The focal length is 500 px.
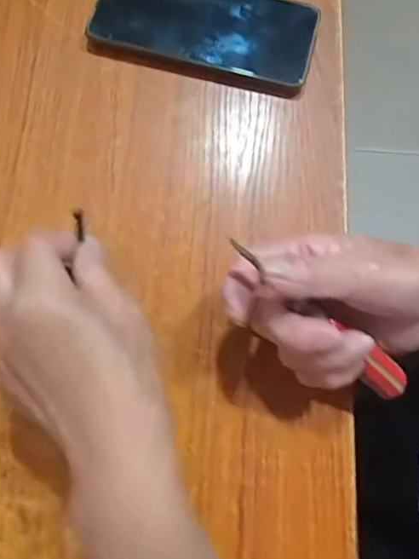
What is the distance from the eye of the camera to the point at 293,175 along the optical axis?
33.6cm

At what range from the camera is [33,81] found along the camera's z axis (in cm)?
35.7

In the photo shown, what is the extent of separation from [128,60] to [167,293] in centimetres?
17.8

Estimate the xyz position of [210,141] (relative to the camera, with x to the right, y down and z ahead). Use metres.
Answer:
(0.001, -0.098, 0.345)

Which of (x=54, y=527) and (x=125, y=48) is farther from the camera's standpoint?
(x=125, y=48)

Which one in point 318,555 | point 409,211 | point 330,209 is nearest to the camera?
point 318,555

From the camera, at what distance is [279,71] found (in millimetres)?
350

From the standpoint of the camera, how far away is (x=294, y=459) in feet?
0.981

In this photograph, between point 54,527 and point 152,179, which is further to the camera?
point 152,179

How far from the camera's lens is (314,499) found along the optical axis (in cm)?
29.4

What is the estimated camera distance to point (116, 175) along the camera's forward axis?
34.2 cm

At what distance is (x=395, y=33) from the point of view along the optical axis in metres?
1.477

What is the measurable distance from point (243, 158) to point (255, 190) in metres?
0.025

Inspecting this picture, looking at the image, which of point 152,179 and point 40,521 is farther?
point 152,179

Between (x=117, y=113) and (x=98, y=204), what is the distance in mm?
69

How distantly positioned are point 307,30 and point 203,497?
0.322 metres

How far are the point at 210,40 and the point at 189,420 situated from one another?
261 millimetres

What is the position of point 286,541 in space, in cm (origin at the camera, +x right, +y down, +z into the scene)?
(4.3, 14.3, 29.0)

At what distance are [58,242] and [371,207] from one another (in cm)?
83.6

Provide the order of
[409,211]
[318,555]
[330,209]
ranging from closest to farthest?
[318,555]
[330,209]
[409,211]

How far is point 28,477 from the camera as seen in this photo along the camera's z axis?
300mm

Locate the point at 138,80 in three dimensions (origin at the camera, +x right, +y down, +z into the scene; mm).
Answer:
(-52, -147, 356)

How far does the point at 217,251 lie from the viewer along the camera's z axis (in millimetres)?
325
